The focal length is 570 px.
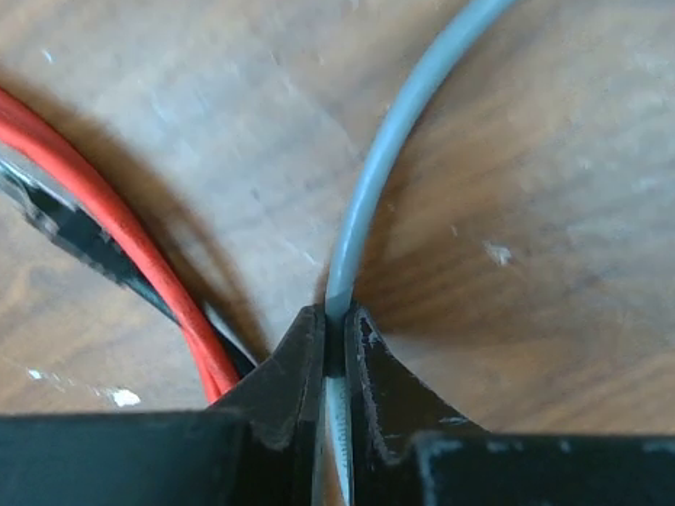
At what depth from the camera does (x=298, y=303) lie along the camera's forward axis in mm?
154

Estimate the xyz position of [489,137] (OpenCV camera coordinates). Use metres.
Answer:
(0.034, -0.026, 0.127)

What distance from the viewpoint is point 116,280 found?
15.0 centimetres

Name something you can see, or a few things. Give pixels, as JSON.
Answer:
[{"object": "grey cable", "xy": [418, 83]}]

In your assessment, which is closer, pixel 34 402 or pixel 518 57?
pixel 518 57

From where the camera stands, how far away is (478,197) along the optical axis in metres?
0.133

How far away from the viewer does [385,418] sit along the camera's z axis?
0.081m

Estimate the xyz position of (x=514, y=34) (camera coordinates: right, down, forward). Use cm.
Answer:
(3.7, -4.6, 11.8)

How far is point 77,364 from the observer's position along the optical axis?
0.590 ft

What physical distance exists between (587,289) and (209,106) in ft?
0.332

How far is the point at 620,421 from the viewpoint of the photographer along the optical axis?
0.148 m

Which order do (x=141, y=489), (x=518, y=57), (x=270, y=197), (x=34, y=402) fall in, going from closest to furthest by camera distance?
(x=141, y=489) → (x=518, y=57) → (x=270, y=197) → (x=34, y=402)

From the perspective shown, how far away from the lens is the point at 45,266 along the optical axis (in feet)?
0.549

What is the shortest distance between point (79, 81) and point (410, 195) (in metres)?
0.088

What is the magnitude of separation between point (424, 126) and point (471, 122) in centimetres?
1.0

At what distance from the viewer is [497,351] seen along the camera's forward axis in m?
0.148

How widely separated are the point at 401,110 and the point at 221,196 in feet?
0.170

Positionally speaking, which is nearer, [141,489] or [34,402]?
[141,489]
